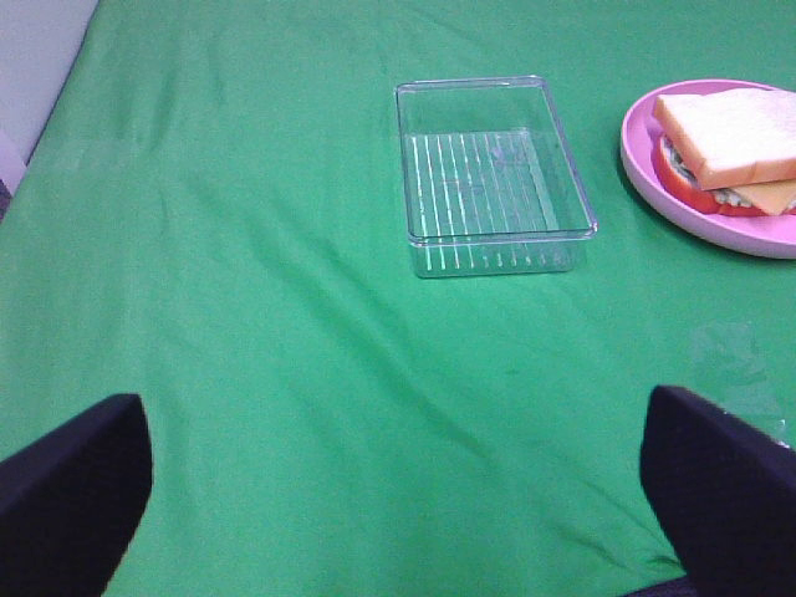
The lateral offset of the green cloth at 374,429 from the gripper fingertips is 1.0 centimetres to the left.
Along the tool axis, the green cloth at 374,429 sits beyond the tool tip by 22.2 centimetres.
